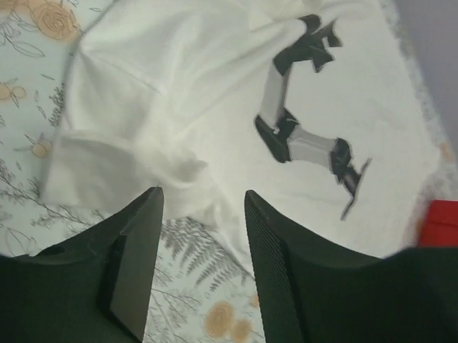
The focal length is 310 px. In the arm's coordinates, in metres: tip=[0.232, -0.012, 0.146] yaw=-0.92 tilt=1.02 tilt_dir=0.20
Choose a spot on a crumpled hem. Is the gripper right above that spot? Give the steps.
Crumpled hem: at (178, 180)
Going straight down, the gripper lands at: (110, 180)
Error right in the picture ≈ 0.064 m
Error up in the picture ≈ -0.001 m
Picture right, in the arm's axes = (cos(yaw), sin(yaw)) = (cos(-0.92), sin(-0.92)) = (0.606, -0.796)
Picture up, in the arm's axes = (-sin(yaw), cos(yaw)) = (0.796, 0.606)
Move = error right × picture right + error up × picture up = 0.064 × (0.606, -0.796) + (-0.001) × (0.796, 0.606) = (0.038, -0.052) m
Goal = tip + move = (0.232, -0.012) + (0.038, -0.052) = (0.270, -0.064) m
Length of the move = √(0.038² + (-0.052)²) = 0.064 m
Lined up (within 0.02 m)? 0.064 ≥ 0.02, so no
